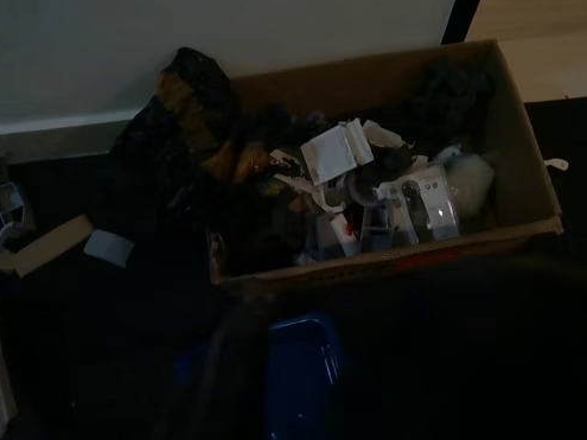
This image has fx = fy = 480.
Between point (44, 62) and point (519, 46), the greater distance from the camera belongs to point (519, 46).
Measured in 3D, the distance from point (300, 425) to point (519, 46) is 71 cm.
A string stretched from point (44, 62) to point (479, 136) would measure 60 cm.
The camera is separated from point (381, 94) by 70 cm.
